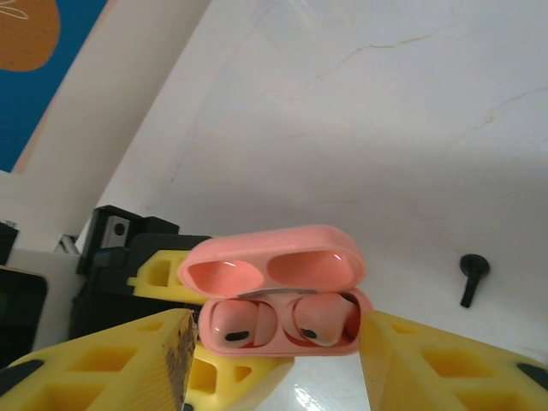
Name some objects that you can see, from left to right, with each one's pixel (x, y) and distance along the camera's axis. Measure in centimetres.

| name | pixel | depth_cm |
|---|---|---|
| pink earbud | [234, 323] | 10.5 |
| pink earbud | [322, 318] | 9.7 |

